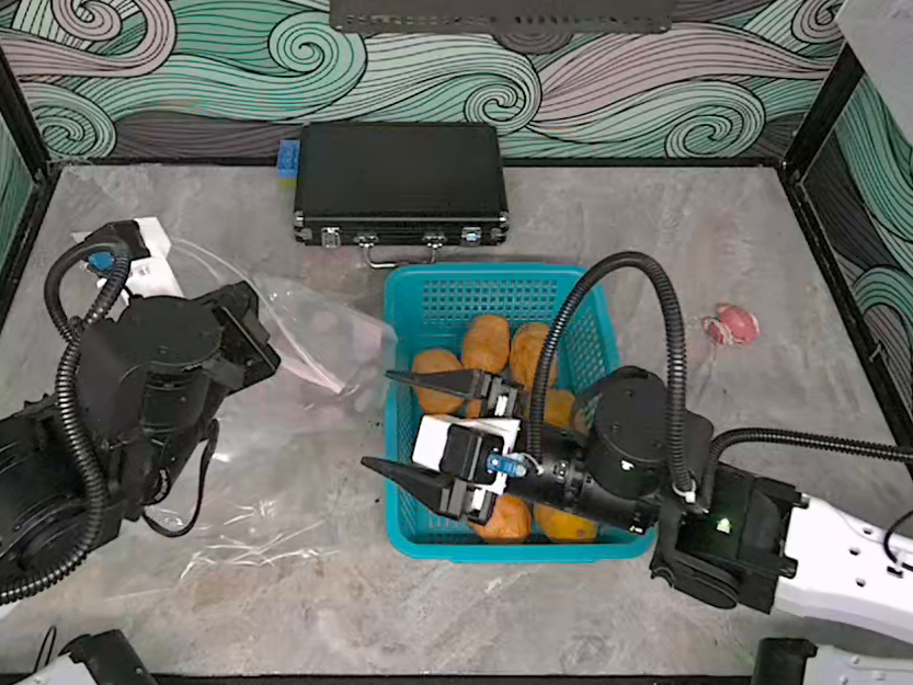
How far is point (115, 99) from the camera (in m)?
1.193
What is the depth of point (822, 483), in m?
0.913
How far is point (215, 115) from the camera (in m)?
1.233
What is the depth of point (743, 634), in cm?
80.7
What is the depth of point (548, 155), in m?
1.274
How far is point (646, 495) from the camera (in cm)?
50.7
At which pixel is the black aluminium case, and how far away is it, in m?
(343, 169), 1.166 m
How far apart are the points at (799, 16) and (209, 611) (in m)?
1.044
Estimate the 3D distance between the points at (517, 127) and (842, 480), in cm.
63.4
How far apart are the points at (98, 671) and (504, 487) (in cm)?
37.3
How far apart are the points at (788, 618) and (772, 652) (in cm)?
16.2
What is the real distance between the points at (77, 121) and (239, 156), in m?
0.252
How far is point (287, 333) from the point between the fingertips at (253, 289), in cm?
5.2
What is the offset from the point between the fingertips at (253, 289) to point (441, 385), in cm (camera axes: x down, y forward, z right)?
6.4, -6.7, 14.7
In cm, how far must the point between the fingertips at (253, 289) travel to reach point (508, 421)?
22.7
